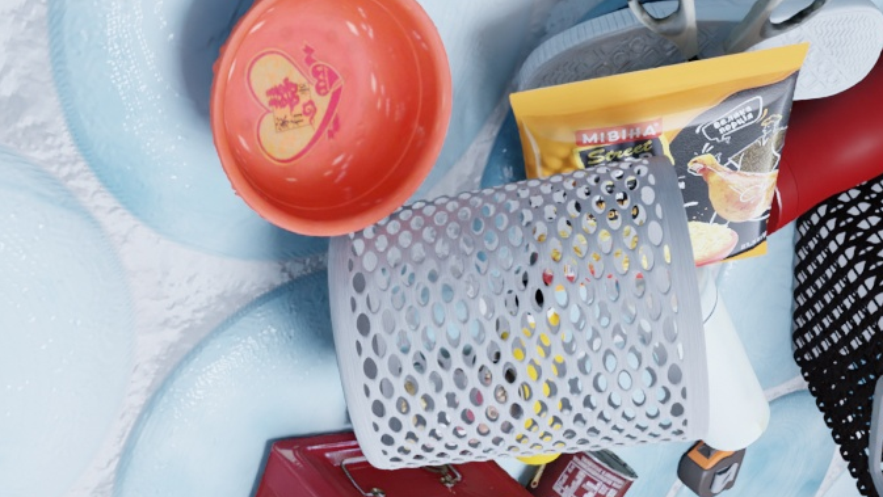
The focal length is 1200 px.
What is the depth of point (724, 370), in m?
0.908
